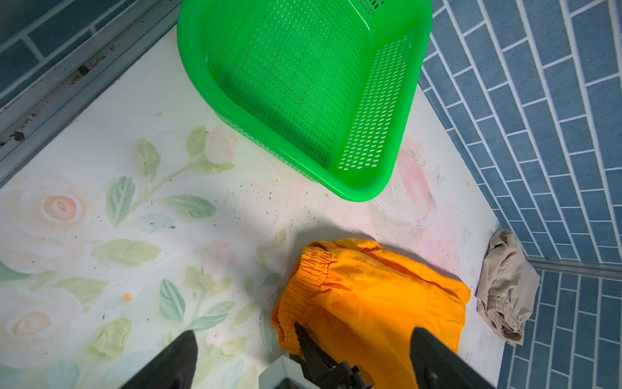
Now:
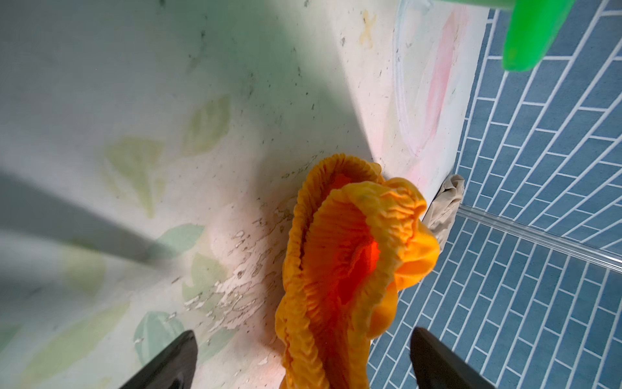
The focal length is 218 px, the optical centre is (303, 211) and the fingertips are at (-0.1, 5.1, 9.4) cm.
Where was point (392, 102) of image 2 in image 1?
[370, 204]
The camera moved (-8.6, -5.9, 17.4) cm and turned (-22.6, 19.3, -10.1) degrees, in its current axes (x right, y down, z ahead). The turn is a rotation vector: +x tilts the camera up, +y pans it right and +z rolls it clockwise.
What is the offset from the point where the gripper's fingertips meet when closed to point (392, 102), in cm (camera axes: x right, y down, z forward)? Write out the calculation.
Same point in image 1: (370, 204)
Lens distortion: small
Without the rotation = (370, 204) rotated by (22.6, -19.3, 10.1) degrees = (305, 120)
Shift in x = 305 − 392 = -87 px
Pixels from centre = 305 − 303 = 2 px
Depth = (focal length × move right − pixels from centre × move ahead) ÷ shift = (218 × (-8.6) − 2 × 17.4) ÷ (-87) = (-1874.8 − 34.8) ÷ (-87) = -1909.6 ÷ (-87) = 21.9 cm
Right of the camera ≈ 8.9 cm
Down from the camera ≈ -10.1 cm
From the fingertips = (right, down, depth) − fingertips = (8.9, -10.1, 21.9) − (-0.1, 5.1, 9.4) = (9.0, -15.2, 12.5) cm
Between the fingers? no
